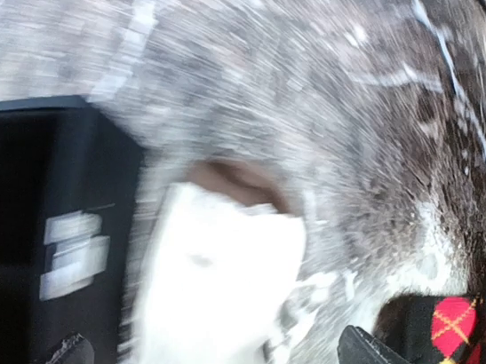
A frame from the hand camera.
Q: How far does the hand need to go straight ahead to be even with the cream sock at (217, 287)?
A: 2.3 in.
Q: Can you confirm the jaws are lined up with the cream sock at (217, 287) to within 2 in? (Y/N)
A: Y.
